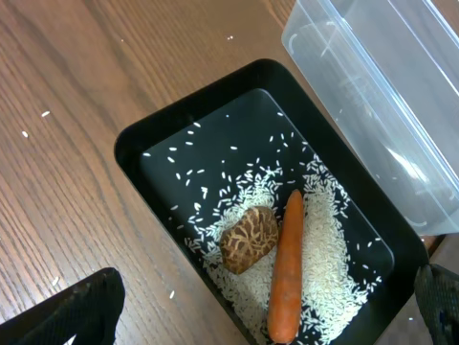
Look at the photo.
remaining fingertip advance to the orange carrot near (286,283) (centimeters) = 13
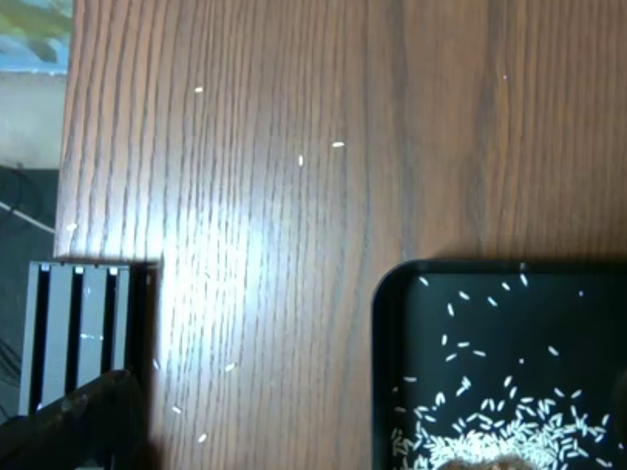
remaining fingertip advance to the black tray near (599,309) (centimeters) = 16
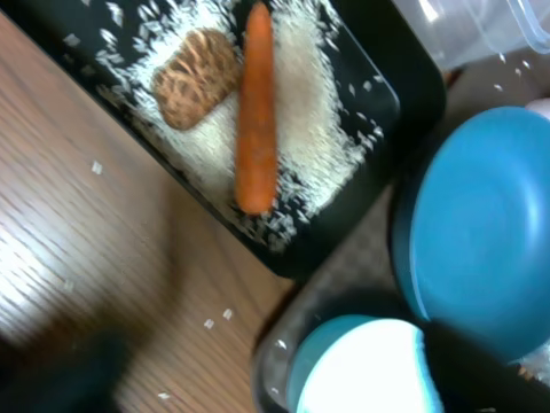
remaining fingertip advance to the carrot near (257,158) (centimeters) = 15
